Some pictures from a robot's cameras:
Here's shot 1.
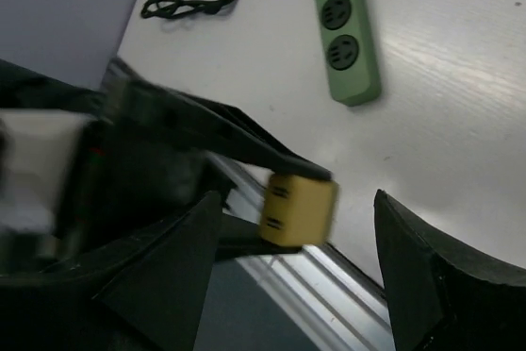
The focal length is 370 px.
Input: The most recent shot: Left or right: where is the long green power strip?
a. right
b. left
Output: a
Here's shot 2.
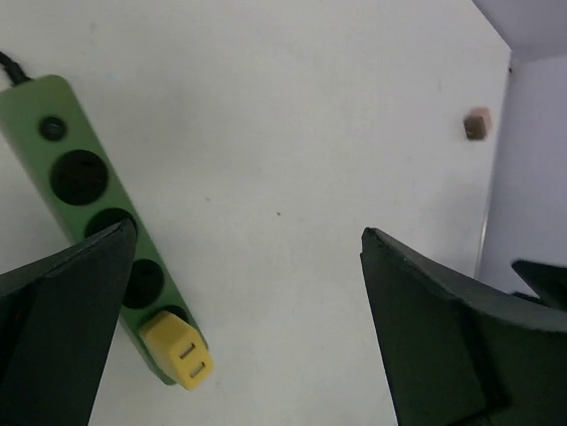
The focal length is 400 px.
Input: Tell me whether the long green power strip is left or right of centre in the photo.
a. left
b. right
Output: a
